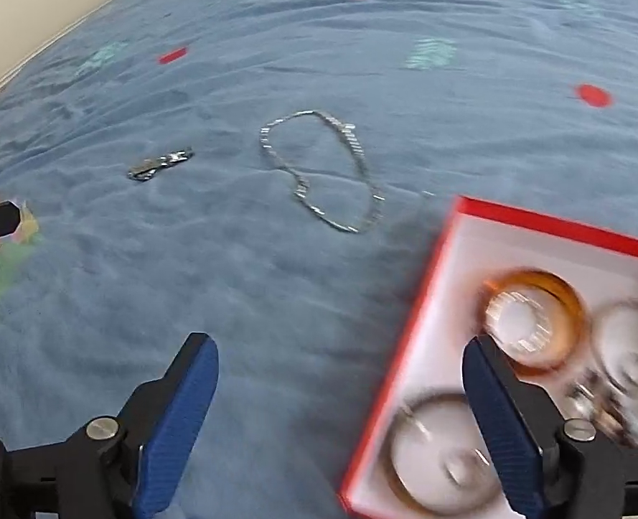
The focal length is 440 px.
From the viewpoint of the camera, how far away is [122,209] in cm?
37.2

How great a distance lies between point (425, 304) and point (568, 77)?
0.374 metres

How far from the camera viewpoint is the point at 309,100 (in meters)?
0.430

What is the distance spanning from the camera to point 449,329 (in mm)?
265

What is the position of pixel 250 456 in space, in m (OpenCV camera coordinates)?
(-0.039, 0.112, 0.231)

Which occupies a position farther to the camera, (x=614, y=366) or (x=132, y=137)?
(x=132, y=137)

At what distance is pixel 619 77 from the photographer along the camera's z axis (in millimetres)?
428

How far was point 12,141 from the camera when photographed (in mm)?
509

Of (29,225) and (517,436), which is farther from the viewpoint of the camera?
(29,225)

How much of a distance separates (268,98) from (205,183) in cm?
13.1

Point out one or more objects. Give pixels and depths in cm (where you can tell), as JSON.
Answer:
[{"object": "silver chain necklace", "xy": [322, 175]}, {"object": "amber bangle", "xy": [535, 319]}, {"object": "red box", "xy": [581, 232], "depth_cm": 25.3}, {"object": "small silver pendant", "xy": [159, 164], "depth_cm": 40.1}]

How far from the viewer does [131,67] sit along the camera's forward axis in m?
0.560

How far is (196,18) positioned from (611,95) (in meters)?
0.644

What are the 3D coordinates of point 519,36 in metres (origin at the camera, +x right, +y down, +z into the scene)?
(0.276, -0.305, 0.509)

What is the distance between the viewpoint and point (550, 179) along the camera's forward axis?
329 millimetres

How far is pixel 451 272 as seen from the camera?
288mm

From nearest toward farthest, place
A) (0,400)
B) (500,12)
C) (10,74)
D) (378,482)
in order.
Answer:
(378,482), (0,400), (500,12), (10,74)

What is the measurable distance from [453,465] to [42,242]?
1.270 feet
